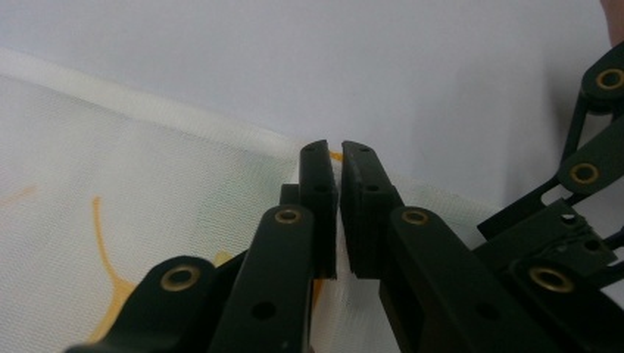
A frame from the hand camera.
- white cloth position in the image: (147, 221)
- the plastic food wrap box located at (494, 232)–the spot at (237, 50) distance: not visible
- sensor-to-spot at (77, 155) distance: 10.6 centimeters
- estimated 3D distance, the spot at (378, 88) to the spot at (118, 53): 10.5 centimeters
